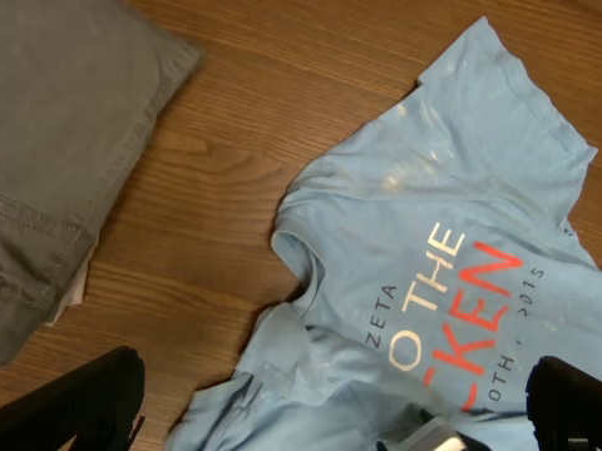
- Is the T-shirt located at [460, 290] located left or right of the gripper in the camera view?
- right
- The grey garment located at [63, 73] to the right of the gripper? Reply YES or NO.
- NO
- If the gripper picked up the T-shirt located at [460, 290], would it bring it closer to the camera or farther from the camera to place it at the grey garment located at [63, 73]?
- closer
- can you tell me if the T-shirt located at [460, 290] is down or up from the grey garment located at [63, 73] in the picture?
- down
